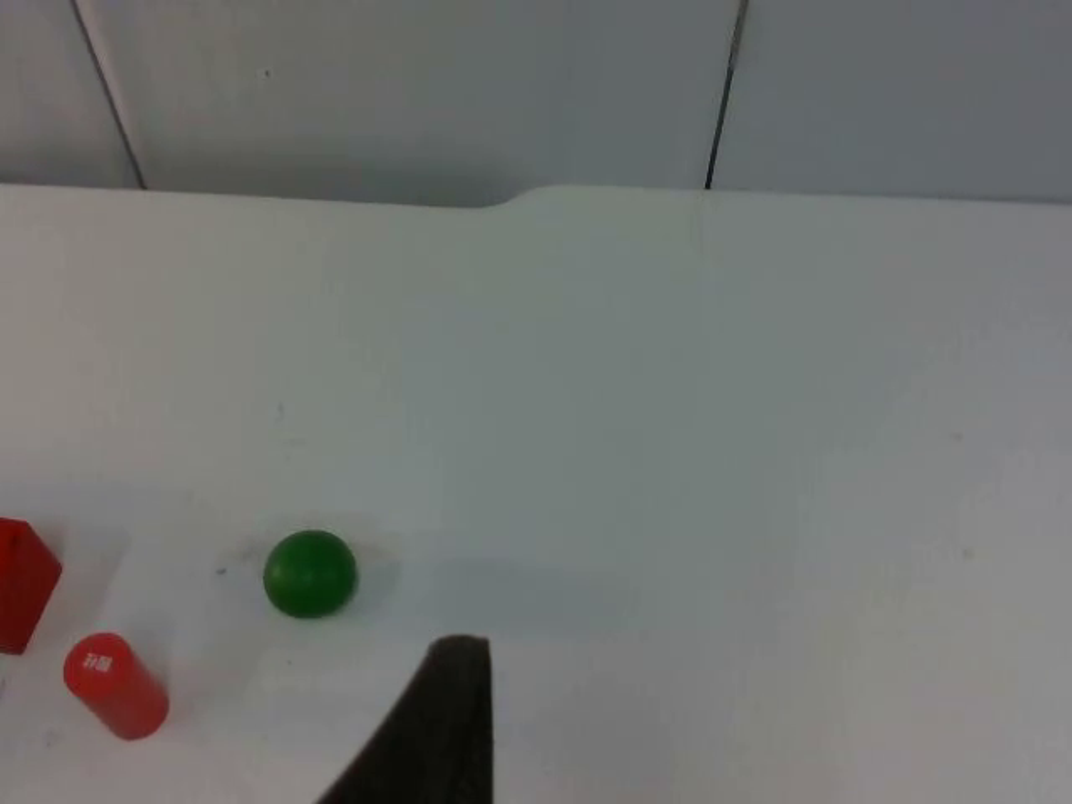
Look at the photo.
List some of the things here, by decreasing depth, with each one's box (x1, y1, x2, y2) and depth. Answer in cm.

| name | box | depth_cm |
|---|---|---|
| green ball | [263, 531, 358, 618] | 48.7 |
| red cylinder | [64, 633, 169, 740] | 43.3 |

